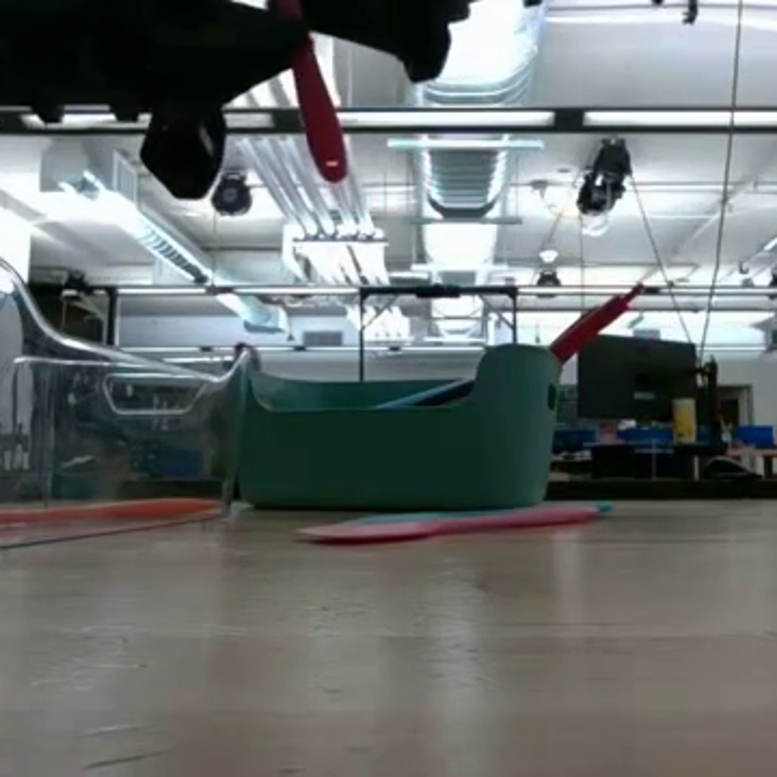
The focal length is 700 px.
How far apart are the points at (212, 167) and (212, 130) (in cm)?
2.8
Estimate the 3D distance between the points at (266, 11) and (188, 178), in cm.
11.2
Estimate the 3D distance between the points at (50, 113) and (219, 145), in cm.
9.9
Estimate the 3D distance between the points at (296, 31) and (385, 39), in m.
0.057
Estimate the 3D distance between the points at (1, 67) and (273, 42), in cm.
13.1
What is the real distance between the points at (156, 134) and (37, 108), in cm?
6.2
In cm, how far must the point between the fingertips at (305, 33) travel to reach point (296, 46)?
0.8
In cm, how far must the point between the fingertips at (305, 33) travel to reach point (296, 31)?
0.9
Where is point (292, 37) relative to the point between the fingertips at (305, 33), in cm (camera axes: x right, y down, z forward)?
-0.5, 0.5, -0.7
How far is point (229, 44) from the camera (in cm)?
34.6
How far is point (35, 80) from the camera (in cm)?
35.0
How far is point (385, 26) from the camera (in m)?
0.382
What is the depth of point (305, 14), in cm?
37.2
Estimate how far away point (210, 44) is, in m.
0.341
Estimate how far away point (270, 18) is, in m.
0.352
